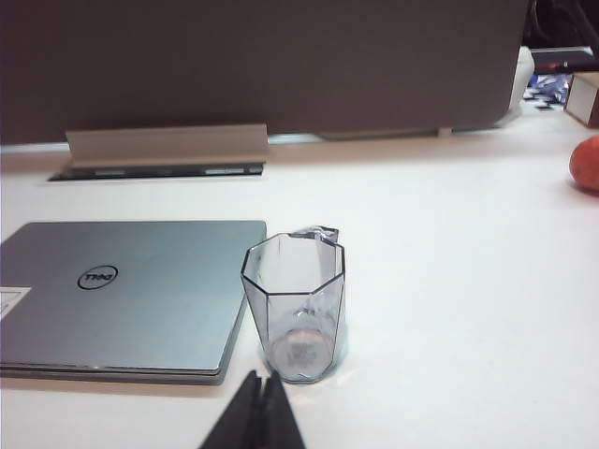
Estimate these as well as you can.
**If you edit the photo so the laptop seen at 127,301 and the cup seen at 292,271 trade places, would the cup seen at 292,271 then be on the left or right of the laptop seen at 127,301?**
Left.

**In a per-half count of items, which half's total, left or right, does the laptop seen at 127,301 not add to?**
Right.

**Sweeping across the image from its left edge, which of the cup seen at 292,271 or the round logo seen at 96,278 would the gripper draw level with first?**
The round logo.

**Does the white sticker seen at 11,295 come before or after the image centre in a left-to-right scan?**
Before.

